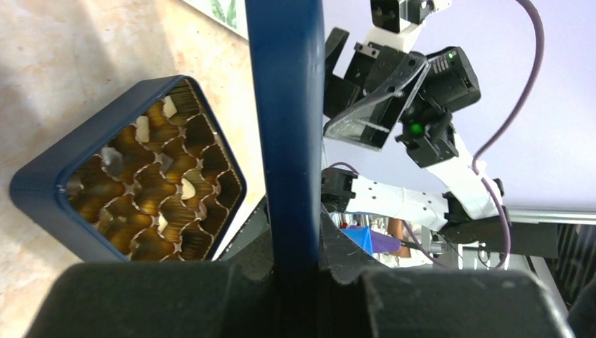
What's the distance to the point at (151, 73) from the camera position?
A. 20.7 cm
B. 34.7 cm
B
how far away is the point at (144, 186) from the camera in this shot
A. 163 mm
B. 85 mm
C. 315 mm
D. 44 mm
C
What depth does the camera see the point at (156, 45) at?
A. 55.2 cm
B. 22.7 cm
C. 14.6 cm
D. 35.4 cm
D
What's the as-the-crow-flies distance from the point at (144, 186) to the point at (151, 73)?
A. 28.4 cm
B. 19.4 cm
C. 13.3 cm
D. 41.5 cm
C
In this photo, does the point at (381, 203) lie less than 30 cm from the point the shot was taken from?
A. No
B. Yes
A
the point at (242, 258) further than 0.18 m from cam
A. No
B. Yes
A
